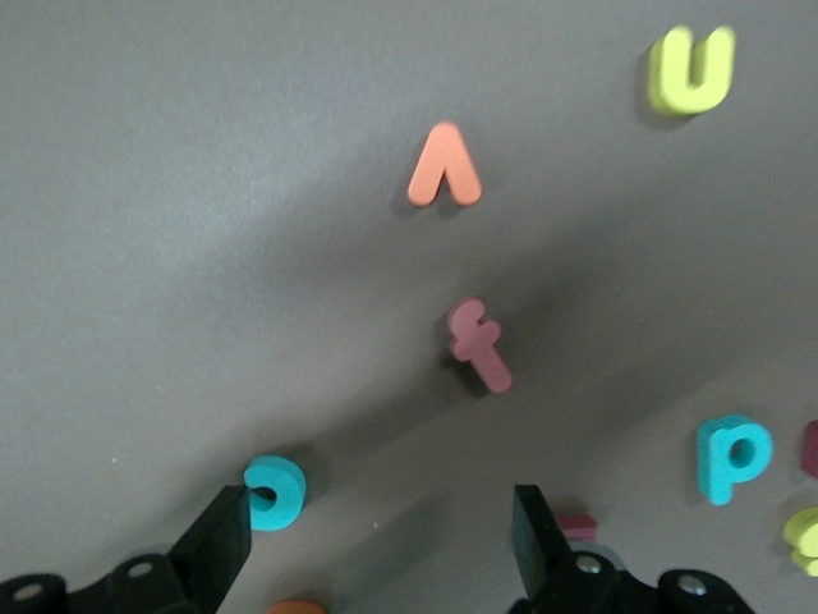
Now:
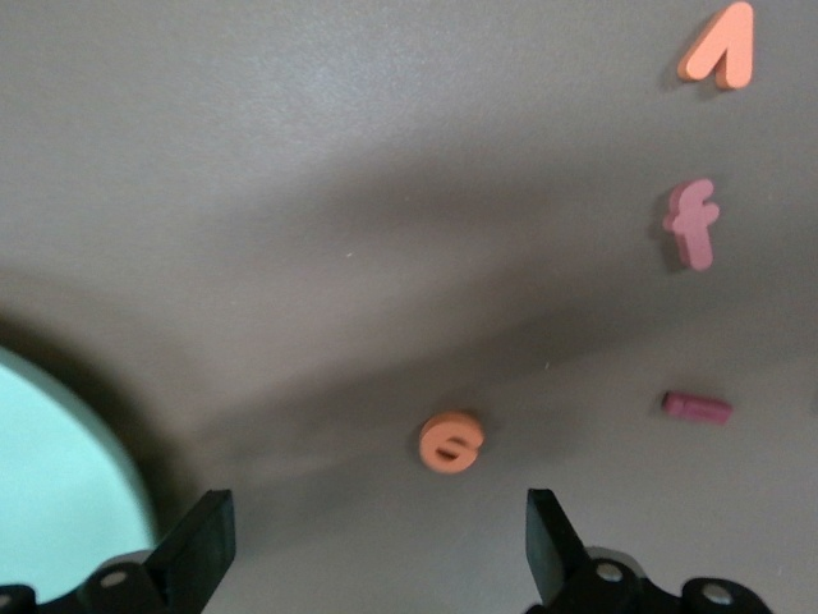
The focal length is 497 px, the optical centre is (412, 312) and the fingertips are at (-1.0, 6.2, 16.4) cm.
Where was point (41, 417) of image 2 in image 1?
out of view
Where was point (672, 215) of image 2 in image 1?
[453, 341]
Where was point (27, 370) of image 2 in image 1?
out of view
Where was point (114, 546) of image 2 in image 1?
out of view
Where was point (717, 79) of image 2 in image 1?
[450, 198]
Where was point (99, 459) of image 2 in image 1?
out of view
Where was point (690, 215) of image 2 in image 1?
[470, 338]
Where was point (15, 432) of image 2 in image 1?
out of view
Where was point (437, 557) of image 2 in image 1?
out of view
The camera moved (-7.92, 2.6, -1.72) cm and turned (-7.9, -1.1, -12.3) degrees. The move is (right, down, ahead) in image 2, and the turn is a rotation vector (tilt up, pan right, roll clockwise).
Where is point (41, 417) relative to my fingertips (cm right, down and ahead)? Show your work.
In image 1: out of view, so can't triangulate
Depth ≈ 19.8 cm
Right of the camera ≈ -15.0 cm
Down from the camera ≈ 4.2 cm
From the fingertips = (right, down, depth) - fingertips = (-15.0, 4.2, 19.8) - (-1.0, 6.2, 16.4) = (-14.0, -2.0, 3.4) cm
Between the fingers? no
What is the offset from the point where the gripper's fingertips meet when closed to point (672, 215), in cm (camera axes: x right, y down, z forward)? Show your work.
In image 1: (453, 341)
Lens distortion: small
Without the rotation = (453, 341) rotated by (7.9, 1.1, 12.3) degrees = (463, 282)
Parallax in x = 463 - 672 = -209 px
Pixels from centre = 463 - 412 = 51 px
Depth = (focal length × move right - pixels from centre × move ahead) / parallax = (497 × (-7.92) - 51 × (-1.72)) / (-209) = (-3936.24 - (-87.72)) / (-209) = -3848.52 / (-209) = 18.4 cm
Right of the camera = (x - centre x) × depth / focal length = (672 - 412) × 18.4 / 497 = 9.6 cm
Down from the camera = (y - centre y) × depth / focal length = (215 - 312) × 18.4 / 497 = -3.6 cm
From the fingertips = (right, down, depth) - fingertips = (9.6, -3.6, 18.4) - (-1.0, 6.2, 16.4) = (10.6, -9.8, 2.0) cm
Between the fingers? no
